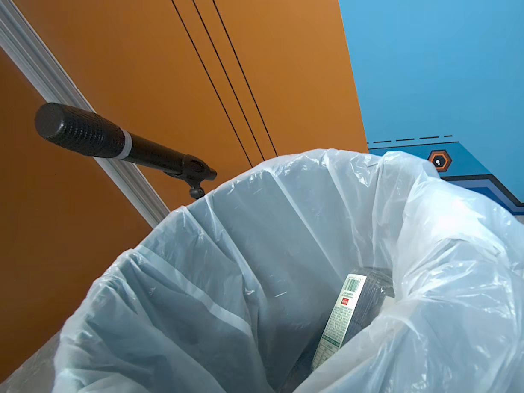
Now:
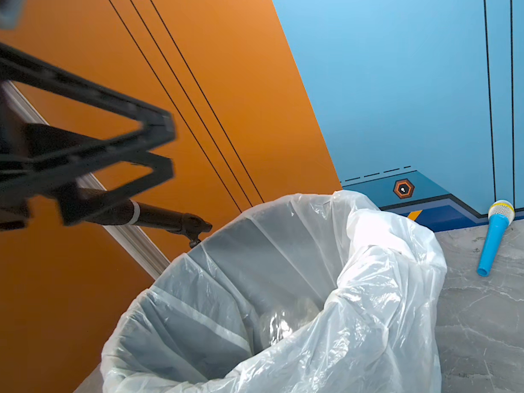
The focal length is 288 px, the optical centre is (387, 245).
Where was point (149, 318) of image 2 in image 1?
[131, 286]
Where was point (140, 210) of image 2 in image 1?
[132, 143]
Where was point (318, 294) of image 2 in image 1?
[340, 275]
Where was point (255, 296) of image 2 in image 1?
[263, 269]
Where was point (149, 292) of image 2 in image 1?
[134, 254]
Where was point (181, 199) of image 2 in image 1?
[181, 135]
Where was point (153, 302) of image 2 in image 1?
[137, 267]
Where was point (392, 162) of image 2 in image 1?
[431, 128]
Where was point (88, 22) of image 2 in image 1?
out of view
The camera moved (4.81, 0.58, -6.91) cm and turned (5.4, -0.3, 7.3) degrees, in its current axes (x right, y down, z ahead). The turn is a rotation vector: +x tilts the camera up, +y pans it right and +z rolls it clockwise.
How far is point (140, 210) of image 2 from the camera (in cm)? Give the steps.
In image 1: (132, 143)
Lens distortion: small, but non-square pixels can throw off triangulation
Estimated depth: about 43.9 cm
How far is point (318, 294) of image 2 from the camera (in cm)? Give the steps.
In image 1: (340, 275)
Lens distortion: small
With the camera's turn undone = (340, 275) rotated by (-5.4, 0.3, -7.3) degrees = (347, 308)
Parallax in x = 347 - 318 = 29 px
Pixels from centre = 347 - 387 = -40 px
Depth = (focal length * move right - pixels from centre * move ahead) / parallax = (288 * 4.81 - (-40) * (-6.91)) / 29 = (1385.28 - 276.4) / 29 = 1108.88 / 29 = 38.2 cm
